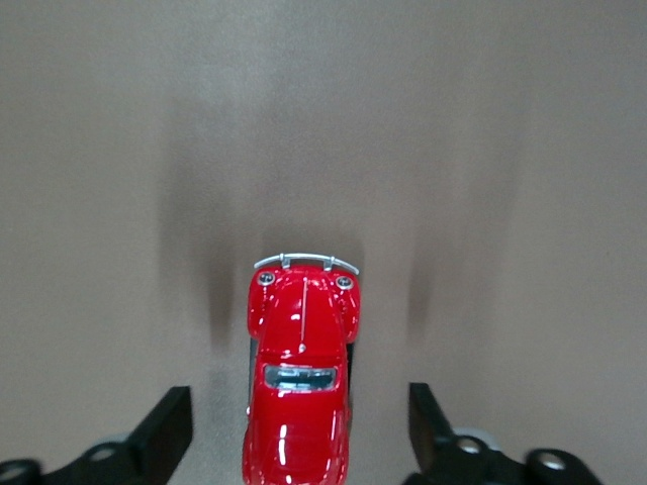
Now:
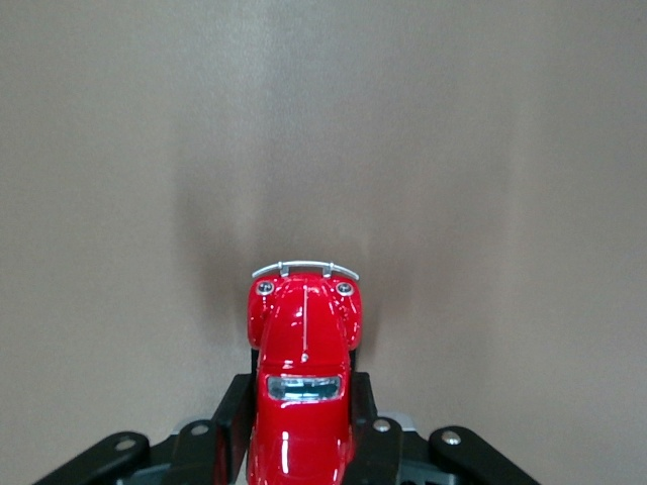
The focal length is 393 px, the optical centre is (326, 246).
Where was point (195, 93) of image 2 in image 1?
[195, 330]
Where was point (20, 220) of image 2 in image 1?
[31, 445]
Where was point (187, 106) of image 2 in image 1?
[188, 342]
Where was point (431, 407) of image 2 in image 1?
out of view
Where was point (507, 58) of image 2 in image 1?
[489, 290]
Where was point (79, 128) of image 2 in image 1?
[87, 363]
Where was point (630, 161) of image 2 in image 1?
[602, 376]
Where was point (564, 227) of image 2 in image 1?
[540, 436]
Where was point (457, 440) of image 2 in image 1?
on the gripper
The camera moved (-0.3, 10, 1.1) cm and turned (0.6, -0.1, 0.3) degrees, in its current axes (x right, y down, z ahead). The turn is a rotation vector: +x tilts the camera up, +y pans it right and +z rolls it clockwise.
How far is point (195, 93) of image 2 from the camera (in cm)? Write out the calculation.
In image 1: (195, 330)
Lens distortion: small
Corrected for the turn = (195, 330) rotated by (-0.6, 0.1, -0.3) degrees = (196, 335)
Shift in y = 335 − 93 = 242 px
Pixels from centre = 335 − 246 = 89 px
Depth = (focal length × move down − pixels from centre × move ahead) ÷ shift = (393 × 10 − 89 × 1.1) ÷ 242 = (3930 − 97.9) ÷ 242 = 3832.1 ÷ 242 = 15.8 cm
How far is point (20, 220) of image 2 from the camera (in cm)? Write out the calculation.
In image 1: (31, 445)
Lens distortion: small
Corrected for the turn = (31, 445) rotated by (-0.6, 0.1, -0.3) degrees = (32, 451)
Shift in y = 451 − 220 = 231 px
Pixels from centre = 451 − 246 = 205 px
Depth = (focal length × move down − pixels from centre × move ahead) ÷ shift = (393 × 10 − 205 × 1.1) ÷ 231 = (3930 − 225.5) ÷ 231 = 3704.5 ÷ 231 = 16.0 cm
